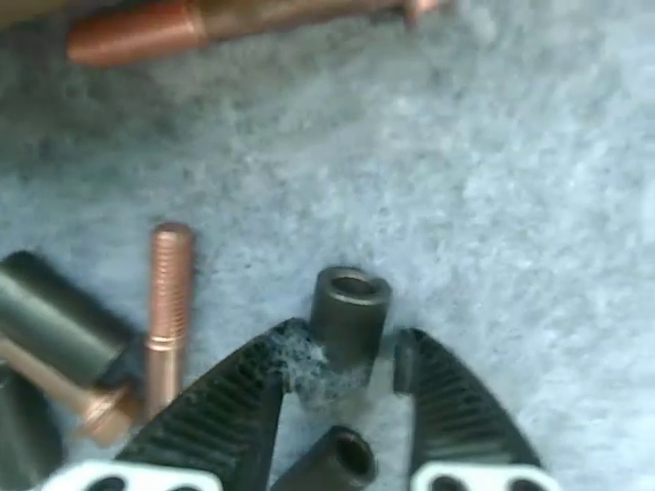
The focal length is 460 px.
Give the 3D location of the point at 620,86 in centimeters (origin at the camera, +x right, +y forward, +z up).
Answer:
(5.8, 9.6, 3.3)

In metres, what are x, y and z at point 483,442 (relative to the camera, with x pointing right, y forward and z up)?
(0.026, 0.084, -0.035)

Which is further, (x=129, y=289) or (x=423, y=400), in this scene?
(x=129, y=289)

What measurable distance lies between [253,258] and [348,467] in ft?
0.20

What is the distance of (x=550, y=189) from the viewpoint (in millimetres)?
105

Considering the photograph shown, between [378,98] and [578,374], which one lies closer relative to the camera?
[378,98]

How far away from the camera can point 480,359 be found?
0.12m

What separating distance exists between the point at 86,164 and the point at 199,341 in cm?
5.1

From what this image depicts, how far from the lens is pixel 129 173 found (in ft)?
0.35

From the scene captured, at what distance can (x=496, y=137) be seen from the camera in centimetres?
10.1

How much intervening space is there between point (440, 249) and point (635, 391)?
70 millimetres

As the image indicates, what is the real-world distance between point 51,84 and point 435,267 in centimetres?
9.5

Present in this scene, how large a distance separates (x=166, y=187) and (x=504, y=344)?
93 mm

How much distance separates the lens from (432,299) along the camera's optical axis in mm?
116

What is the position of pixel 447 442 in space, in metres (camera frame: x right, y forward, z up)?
(0.020, 0.083, -0.035)

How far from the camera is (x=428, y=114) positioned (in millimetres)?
99

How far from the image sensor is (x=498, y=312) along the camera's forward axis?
0.385ft

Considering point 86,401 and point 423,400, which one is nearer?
point 423,400

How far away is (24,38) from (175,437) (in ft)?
0.28

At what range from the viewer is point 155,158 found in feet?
0.34

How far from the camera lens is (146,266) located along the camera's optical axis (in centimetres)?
11.4
